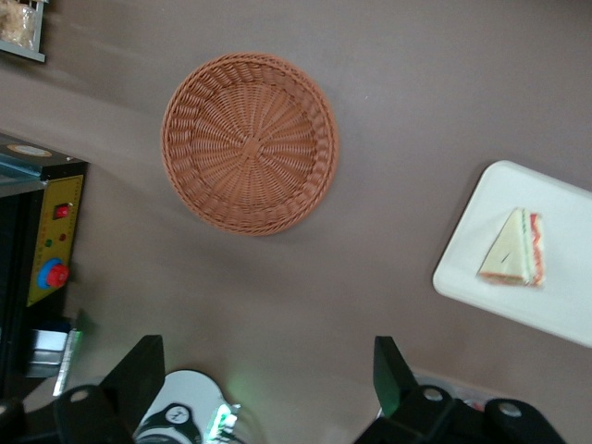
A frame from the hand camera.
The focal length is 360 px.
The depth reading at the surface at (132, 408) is 12.0 cm.
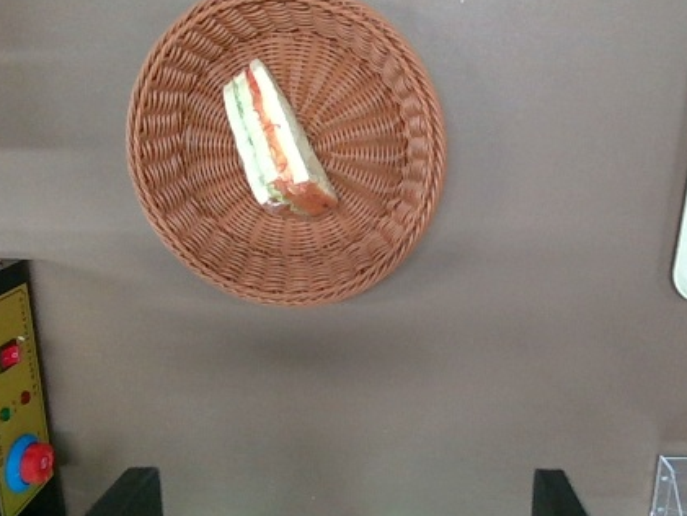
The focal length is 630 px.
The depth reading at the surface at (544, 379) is 67.8 cm.
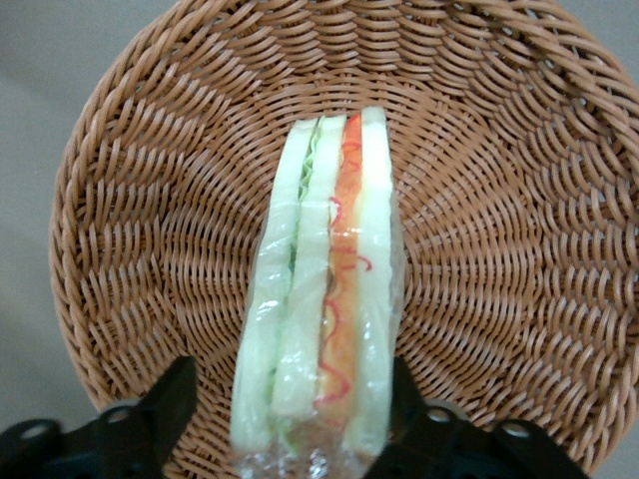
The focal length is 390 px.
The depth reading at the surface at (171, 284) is 23.4 cm.
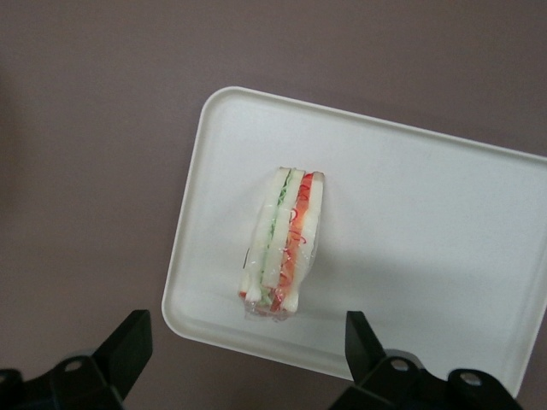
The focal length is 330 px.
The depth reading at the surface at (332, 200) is 33.9 cm.
